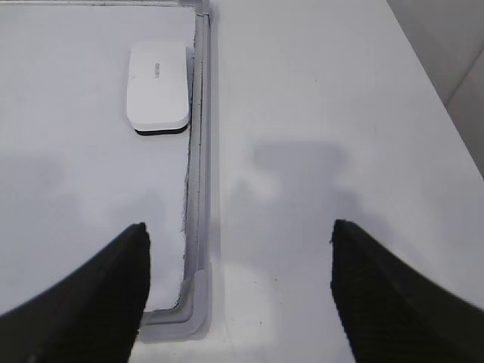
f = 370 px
Compared to 10cm, is the white eraser wider?
A: No
B: Yes
A
i need the depth for the white eraser
A: 9.8cm
B: 19.4cm
C: 38.4cm
D: 75.8cm
C
